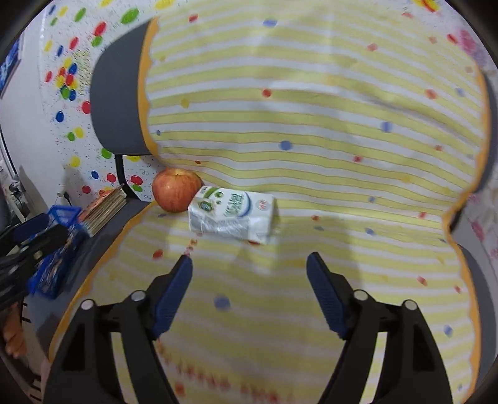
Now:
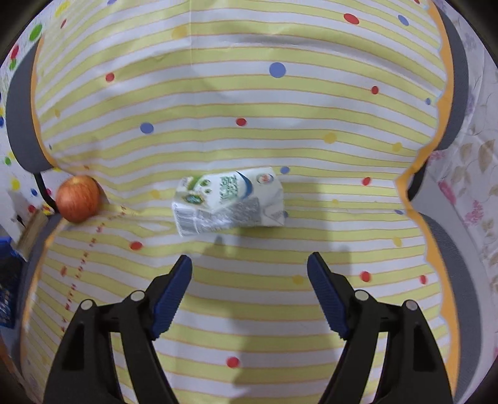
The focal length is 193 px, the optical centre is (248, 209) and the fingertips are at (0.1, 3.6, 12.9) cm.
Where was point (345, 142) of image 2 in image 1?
[415, 183]
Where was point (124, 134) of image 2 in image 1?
[263, 144]
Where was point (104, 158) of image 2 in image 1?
[232, 159]
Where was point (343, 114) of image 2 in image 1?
[418, 164]
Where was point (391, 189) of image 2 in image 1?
[438, 223]
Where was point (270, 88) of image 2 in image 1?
[379, 139]
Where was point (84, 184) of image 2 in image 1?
[193, 178]
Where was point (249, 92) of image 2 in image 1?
[367, 139]
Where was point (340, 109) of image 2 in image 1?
[417, 160]
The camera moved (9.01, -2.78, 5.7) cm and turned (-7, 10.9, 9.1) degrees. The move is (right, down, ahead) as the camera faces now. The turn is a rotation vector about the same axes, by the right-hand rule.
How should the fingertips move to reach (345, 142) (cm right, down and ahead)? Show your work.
Match in image 1: (415, 183)
Lens distortion: too large to triangulate
Estimated depth ≈ 18.0 cm
Right of the camera ≈ 10.4 cm
Down from the camera ≈ -7.3 cm
Offset = (right, down, depth) − fingertips = (10.4, -7.3, 18.0) − (0.1, 3.6, 12.9) = (10.3, -10.9, 5.1) cm
Would closing now pinch that exact spot? no
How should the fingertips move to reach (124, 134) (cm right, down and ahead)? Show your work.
Match in image 1: (263, 144)
Lens distortion: too large to triangulate
Estimated depth ≈ 15.8 cm
Right of the camera ≈ -12.9 cm
Down from the camera ≈ -7.8 cm
Offset = (right, down, depth) − fingertips = (-12.9, -7.8, 15.8) − (0.1, 3.6, 12.9) = (-13.0, -11.4, 2.9) cm
Would closing now pinch that exact spot? no
